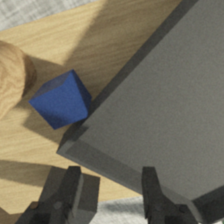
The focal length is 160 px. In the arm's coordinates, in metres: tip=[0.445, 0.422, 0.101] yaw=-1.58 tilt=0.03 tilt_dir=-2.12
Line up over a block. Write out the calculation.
Block: pixel (62, 100)
Going straight down, the gripper lands at: (113, 129)
Error right in the picture ≈ -0.037 m
Error up in the picture ≈ 0.057 m
Picture right, in the arm's axes = (cos(yaw), sin(yaw)) = (cos(-1.58), sin(-1.58)) = (-0.009, -1.000)
Picture up, in the arm's axes = (-sin(yaw), cos(yaw)) = (1.000, -0.009)
Move = error right × picture right + error up × picture up = -0.037 × (-0.009, -1.000) + 0.057 × (1.000, -0.009) = (0.057, 0.036) m
New position = tip + move = (0.445, 0.422) + (0.057, 0.036) = (0.502, 0.458) m
Length of the move = √(0.057² + 0.036²) = 0.067 m
Lined up to begin with (within 0.02 m)? 0.067 ≥ 0.02, so no
